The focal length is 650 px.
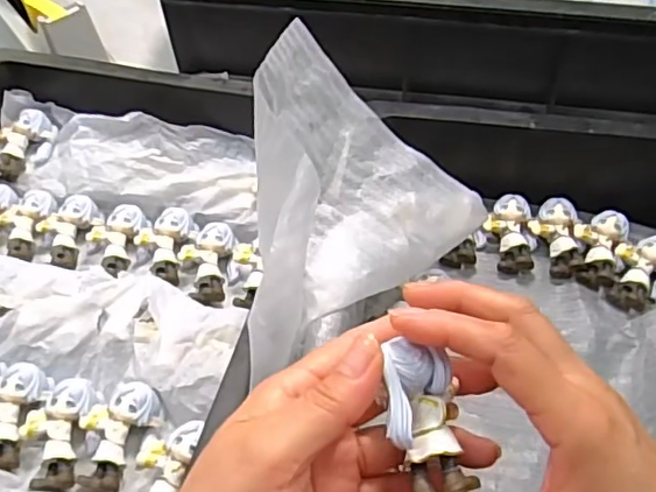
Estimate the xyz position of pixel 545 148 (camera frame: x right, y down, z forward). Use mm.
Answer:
(171, -77, 498)

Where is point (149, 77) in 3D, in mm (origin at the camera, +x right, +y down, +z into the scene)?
(-139, -133, 508)

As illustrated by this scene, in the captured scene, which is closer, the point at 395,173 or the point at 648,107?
the point at 395,173

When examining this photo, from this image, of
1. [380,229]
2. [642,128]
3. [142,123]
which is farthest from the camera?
[142,123]

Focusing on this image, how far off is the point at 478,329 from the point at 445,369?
0.026 metres

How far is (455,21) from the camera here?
1.735 feet

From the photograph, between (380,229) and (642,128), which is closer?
(380,229)

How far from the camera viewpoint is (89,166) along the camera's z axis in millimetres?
502

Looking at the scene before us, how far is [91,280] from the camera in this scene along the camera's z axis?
445 millimetres

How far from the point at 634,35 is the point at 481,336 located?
0.379m

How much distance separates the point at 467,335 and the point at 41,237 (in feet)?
1.223

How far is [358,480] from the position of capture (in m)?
0.269

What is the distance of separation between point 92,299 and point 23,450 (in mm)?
98

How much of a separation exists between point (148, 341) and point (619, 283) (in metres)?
0.334

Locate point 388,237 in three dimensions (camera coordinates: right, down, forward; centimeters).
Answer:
(3.7, -0.6, 39.1)

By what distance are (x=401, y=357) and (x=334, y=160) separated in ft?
0.590

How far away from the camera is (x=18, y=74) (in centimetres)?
52.0

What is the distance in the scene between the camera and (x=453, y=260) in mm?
486

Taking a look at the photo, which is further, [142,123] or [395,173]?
[142,123]

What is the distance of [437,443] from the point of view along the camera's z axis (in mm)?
246

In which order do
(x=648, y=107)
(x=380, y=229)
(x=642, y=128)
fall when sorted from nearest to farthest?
(x=380, y=229) → (x=642, y=128) → (x=648, y=107)

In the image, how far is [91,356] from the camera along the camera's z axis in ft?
1.385

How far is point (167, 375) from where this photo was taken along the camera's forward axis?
40.6 cm
